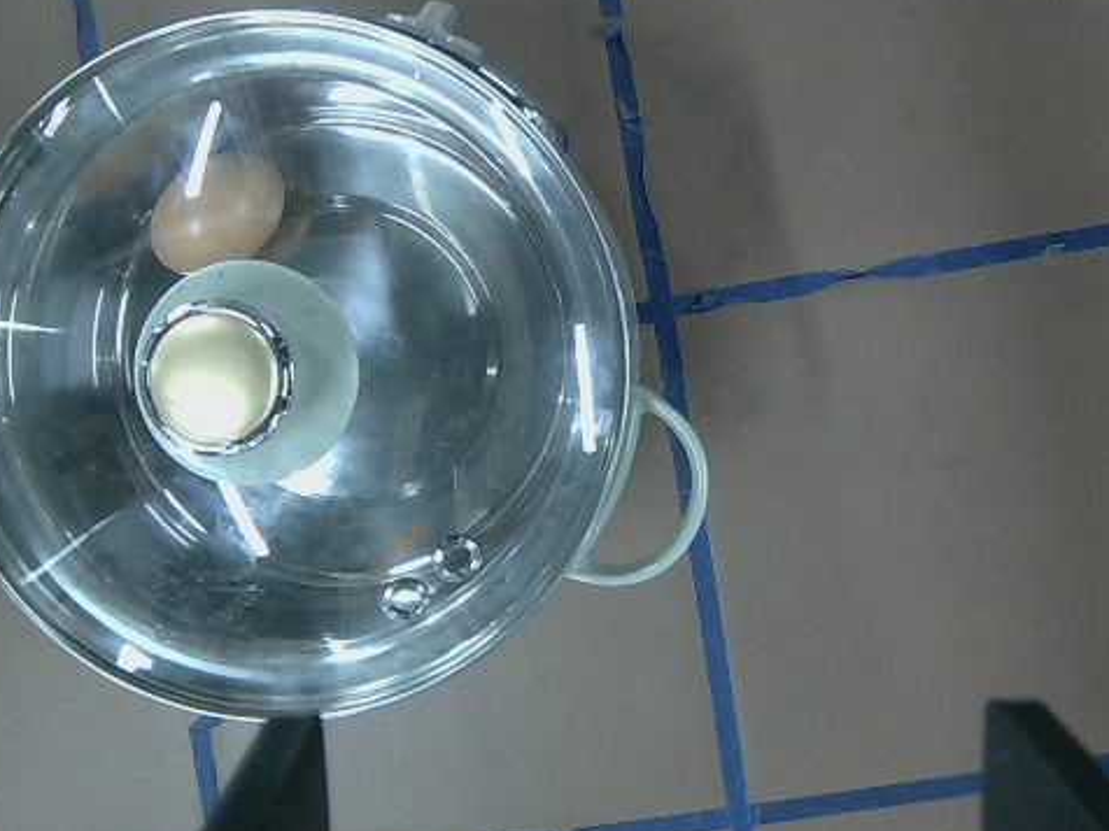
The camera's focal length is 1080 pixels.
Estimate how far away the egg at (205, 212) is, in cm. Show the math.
True size ≈ 5.2 cm
Opposite edges: (149, 227), (282, 192)
Size in pixels = √((282 - 149)² + (227 - 192)²) = 138 px
Depth = focal length × true size / size in pixels = 1080 × 5.2 / 138 = 40.7 cm
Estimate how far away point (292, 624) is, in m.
0.39
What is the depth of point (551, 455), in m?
0.38
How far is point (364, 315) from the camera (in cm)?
43.2
